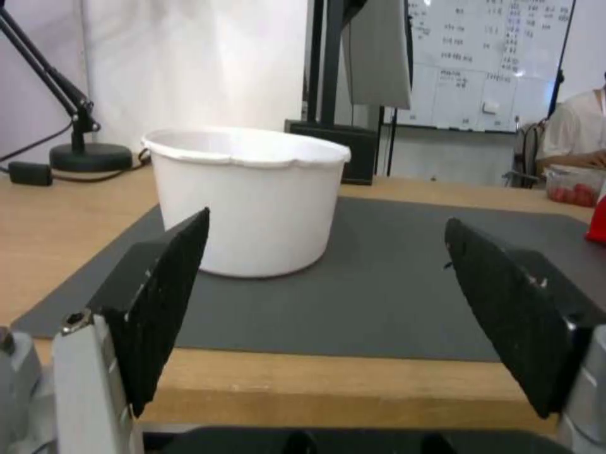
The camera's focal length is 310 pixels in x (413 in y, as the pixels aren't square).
Range to pixel 100,212? Measure in meters. 0.44
Of pixel 514,58 and pixel 433,386, which sits deeper in the scene? pixel 514,58
Compare the depth of pixel 426,165 and pixel 350,83. Which is farther? pixel 426,165
How far is pixel 379,125 from where the picture was taken? Measure in meters. 2.71
